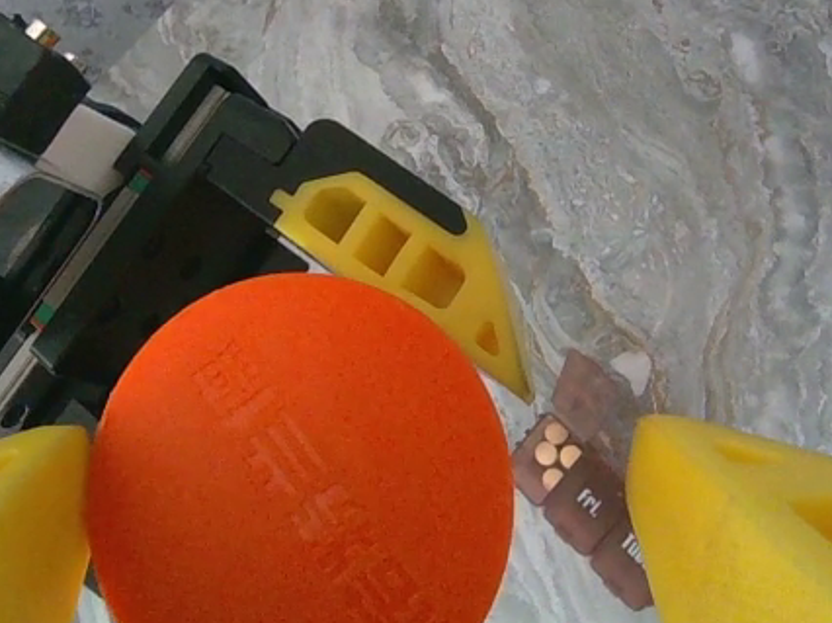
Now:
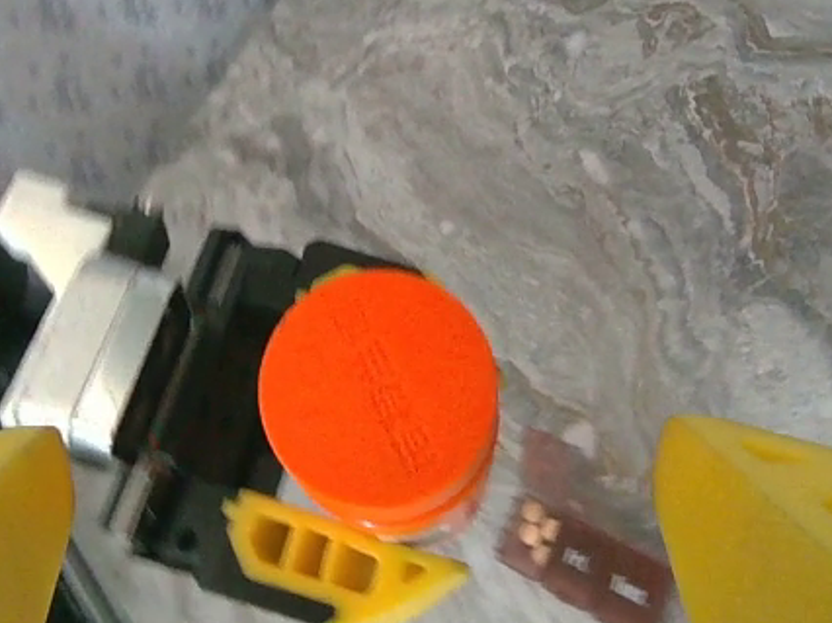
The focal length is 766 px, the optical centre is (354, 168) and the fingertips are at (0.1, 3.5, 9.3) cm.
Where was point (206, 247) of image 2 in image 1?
[176, 85]
